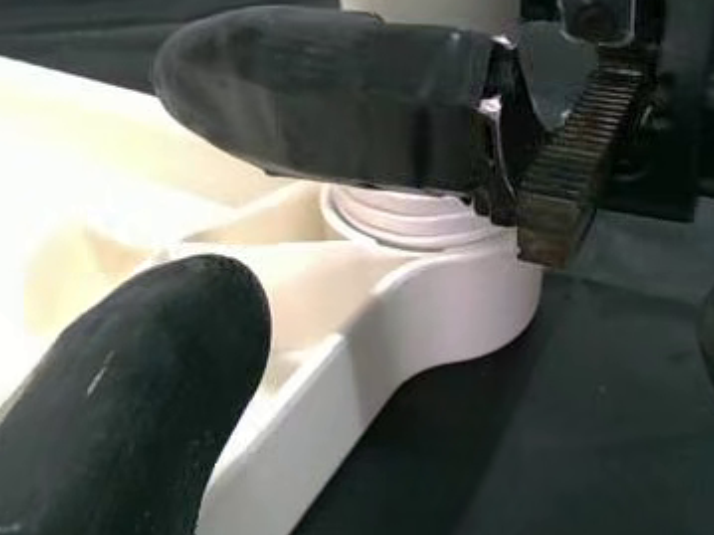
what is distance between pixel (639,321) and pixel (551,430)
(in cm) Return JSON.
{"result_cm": 4.6}
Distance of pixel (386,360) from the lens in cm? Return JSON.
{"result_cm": 20.0}
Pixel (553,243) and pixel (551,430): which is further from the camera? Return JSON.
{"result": "pixel (551,430)"}
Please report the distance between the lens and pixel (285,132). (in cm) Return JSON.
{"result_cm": 13.1}
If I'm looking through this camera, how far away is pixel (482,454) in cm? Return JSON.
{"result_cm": 20.0}
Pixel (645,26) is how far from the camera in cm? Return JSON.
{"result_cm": 12.0}
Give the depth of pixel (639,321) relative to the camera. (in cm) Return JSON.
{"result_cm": 22.6}
